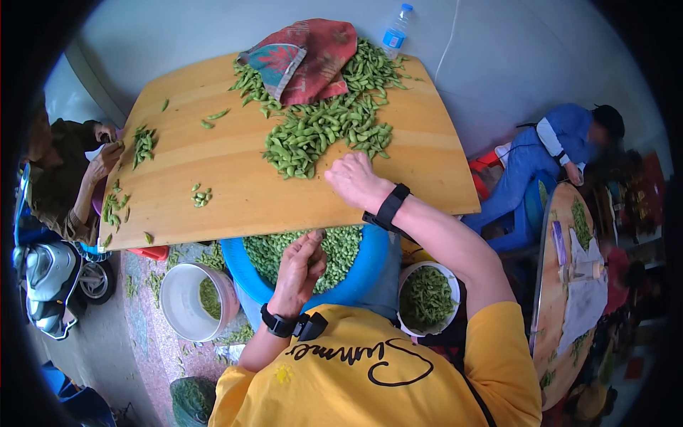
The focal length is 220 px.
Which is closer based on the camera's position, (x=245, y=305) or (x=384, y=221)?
(x=384, y=221)

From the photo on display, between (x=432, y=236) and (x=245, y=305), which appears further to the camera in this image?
(x=245, y=305)

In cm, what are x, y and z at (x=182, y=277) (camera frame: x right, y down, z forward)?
(-70.1, 20.3, 72.3)

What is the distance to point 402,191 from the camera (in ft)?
0.987

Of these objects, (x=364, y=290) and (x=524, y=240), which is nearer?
(x=364, y=290)

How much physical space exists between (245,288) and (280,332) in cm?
21.1

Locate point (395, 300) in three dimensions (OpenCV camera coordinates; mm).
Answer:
(136, 194, 575)

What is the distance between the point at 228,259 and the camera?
0.463 meters

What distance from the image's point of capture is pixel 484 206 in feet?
3.583

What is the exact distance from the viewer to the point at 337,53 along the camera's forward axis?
16.09 inches

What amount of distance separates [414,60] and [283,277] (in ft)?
2.517

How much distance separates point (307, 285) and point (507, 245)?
44.88 inches

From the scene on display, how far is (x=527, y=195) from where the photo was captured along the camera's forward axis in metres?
0.817

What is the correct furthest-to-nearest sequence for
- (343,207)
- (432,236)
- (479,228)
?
(479,228), (343,207), (432,236)

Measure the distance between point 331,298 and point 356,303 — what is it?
0.068m

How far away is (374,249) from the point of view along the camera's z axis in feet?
1.897

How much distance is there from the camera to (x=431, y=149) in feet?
1.552

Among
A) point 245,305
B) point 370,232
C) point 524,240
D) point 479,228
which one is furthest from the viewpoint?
point 479,228

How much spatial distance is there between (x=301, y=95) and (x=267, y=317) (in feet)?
1.432

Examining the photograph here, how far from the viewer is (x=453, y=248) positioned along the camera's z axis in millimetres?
256

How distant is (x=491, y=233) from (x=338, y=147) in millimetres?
1527

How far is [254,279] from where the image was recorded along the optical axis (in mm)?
524

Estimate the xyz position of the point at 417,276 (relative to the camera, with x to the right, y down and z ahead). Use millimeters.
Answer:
(305, 197, 885)
